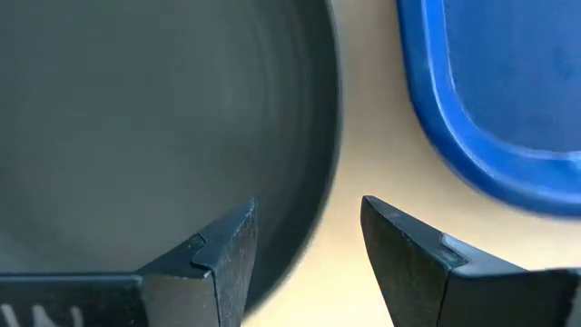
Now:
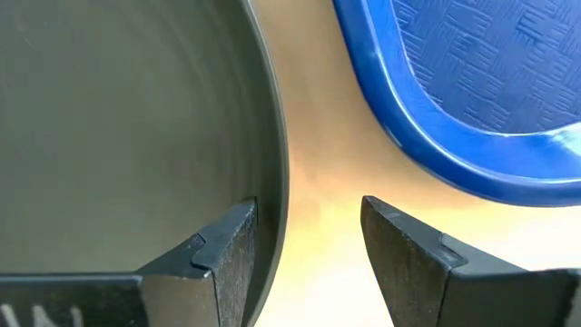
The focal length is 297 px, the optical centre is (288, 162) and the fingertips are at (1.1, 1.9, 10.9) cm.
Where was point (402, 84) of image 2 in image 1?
[444, 96]
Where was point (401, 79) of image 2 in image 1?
[444, 91]
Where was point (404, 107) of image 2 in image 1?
[444, 114]
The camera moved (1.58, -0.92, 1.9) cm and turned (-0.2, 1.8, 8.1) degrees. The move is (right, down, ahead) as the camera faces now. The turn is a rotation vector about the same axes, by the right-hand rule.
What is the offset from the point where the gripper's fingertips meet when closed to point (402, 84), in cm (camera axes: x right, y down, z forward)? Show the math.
In image 1: (444, 96)
Lens distortion: small
Corrected for the turn = (444, 96) rotated by (0.2, -1.8, -8.1) degrees = (422, 76)
Disparity in x = 422 − 402 = 20 px
Pixels from centre = 422 − 288 = 134 px
Depth = (focal length × move right − pixels from centre × move ahead) ÷ disparity = (297 × 1.58 − 134 × 1.9) ÷ 20 = (469.26 − 254.6) ÷ 20 = 214.66 ÷ 20 = 10.7 cm
Right of the camera = (x − centre x) × depth ÷ focal length = (402 − 288) × 10.7 ÷ 297 = 4.1 cm
Down from the camera = (y − centre y) × depth ÷ focal length = (84 − 162) × 10.7 ÷ 297 = -2.8 cm
Offset = (right, down, depth) − fingertips = (4.1, -2.8, 10.7) − (1.1, 1.9, 10.9) = (3.0, -4.7, -0.2) cm
Would the fingertips close on that exact spot? no
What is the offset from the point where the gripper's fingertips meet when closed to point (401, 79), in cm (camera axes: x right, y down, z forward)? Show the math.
In image 1: (444, 91)
Lens distortion: small
Corrected for the turn = (444, 91) rotated by (0.2, -1.8, -8.1) degrees = (421, 71)
Disparity in x = 421 − 401 = 20 px
Pixels from centre = 421 − 288 = 133 px
Depth = (focal length × move right − pixels from centre × move ahead) ÷ disparity = (297 × 1.58 − 133 × 1.9) ÷ 20 = (469.26 − 252.7) ÷ 20 = 216.56 ÷ 20 = 10.8 cm
Right of the camera = (x − centre x) × depth ÷ focal length = (401 − 288) × 10.8 ÷ 297 = 4.1 cm
Down from the camera = (y − centre y) × depth ÷ focal length = (79 − 162) × 10.8 ÷ 297 = -3.0 cm
Offset = (right, down, depth) − fingertips = (4.1, -3.0, 10.8) − (1.1, 1.9, 10.9) = (3.0, -4.9, -0.1) cm
Would the fingertips close on that exact spot? no
